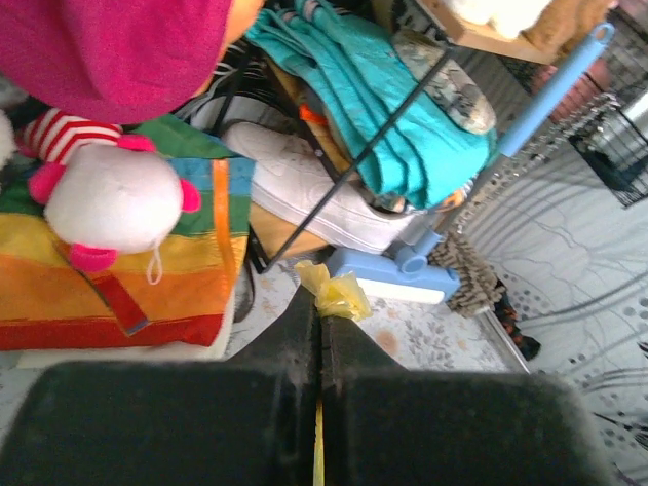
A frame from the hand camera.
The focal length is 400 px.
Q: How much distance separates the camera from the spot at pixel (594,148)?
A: about 0.521 meters
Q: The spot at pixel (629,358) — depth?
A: about 0.660 meters
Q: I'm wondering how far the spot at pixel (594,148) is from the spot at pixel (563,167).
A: about 0.184 meters
